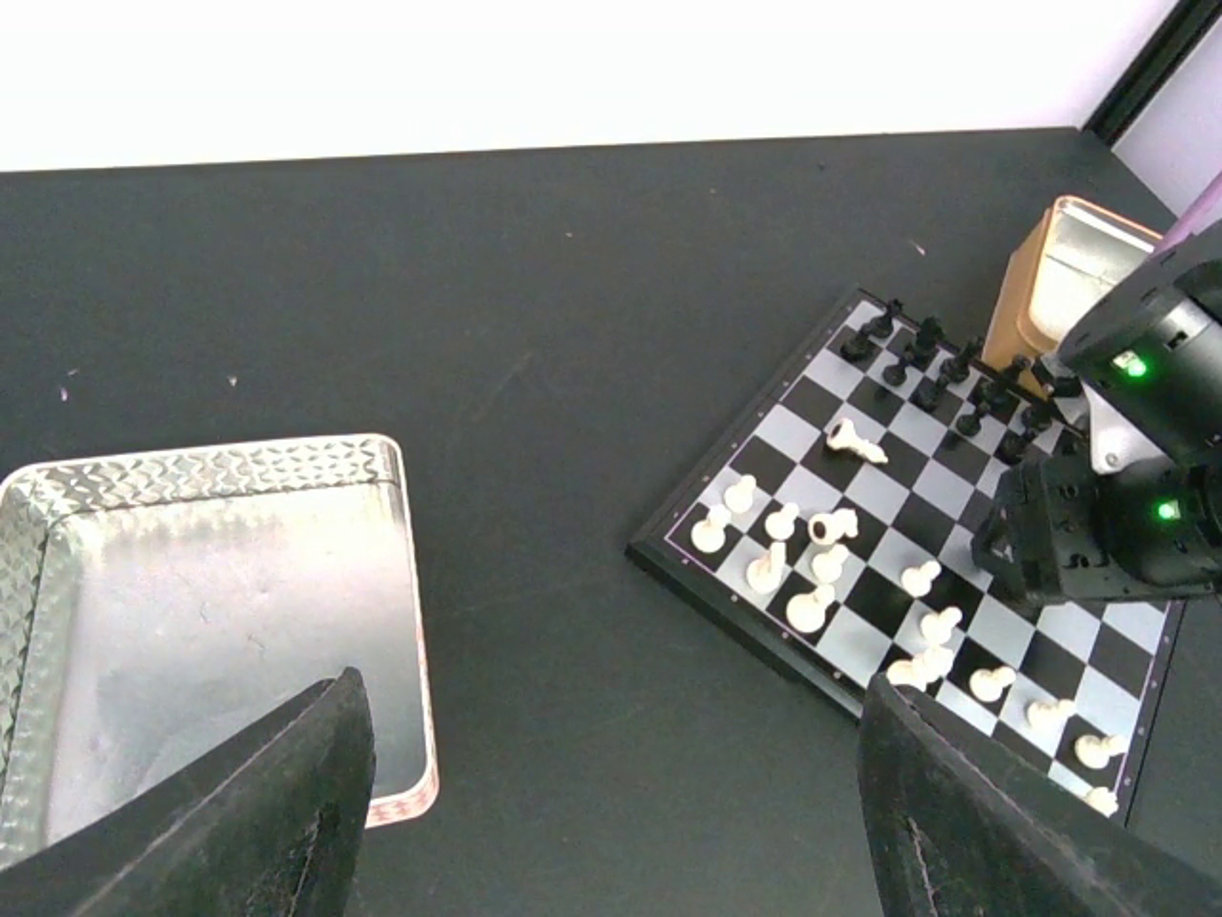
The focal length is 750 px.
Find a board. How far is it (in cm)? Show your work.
Pixel: (1100, 658)
Edges: (736, 420), (1156, 700)
Apparent size = √((1156 - 736)² + (700 - 420)²) = 505 px
Real size ≈ 27.2 cm
Distance = focal length × real size / apparent size = 750 × 27.2 / 505 = 40.4 cm
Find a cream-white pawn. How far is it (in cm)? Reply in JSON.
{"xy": [986, 682], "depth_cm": 38.0}
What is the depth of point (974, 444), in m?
0.476
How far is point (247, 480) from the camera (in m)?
0.377
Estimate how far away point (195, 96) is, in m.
0.518
